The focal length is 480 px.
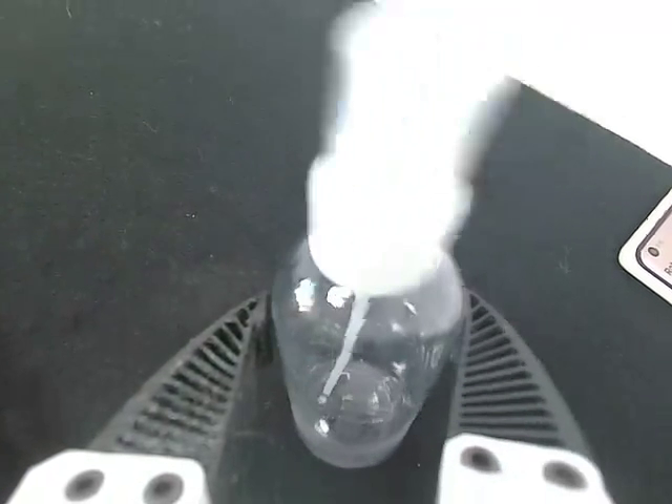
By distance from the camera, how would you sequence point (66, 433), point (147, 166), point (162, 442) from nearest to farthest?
point (162, 442), point (66, 433), point (147, 166)

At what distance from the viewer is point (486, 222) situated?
217 millimetres

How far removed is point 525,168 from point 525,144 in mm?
18

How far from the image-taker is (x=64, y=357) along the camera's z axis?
0.543 feet

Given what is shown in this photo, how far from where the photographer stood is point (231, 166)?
0.223 m

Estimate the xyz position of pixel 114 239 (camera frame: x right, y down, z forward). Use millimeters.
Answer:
(-87, -3, 194)

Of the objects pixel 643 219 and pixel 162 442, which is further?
pixel 643 219

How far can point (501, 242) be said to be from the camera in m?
0.211

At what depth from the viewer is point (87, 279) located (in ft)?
0.600

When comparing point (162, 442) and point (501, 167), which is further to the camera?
point (501, 167)

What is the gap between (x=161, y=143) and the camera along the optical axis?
0.226 meters

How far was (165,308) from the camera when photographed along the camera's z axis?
180 millimetres

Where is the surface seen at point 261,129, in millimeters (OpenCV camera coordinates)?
(-34, -59, 238)

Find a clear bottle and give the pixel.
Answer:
(362, 400)

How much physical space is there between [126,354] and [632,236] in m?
0.220

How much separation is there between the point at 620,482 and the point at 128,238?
201 millimetres

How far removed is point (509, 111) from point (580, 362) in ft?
0.464

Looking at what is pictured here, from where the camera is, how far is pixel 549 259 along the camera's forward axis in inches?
8.23
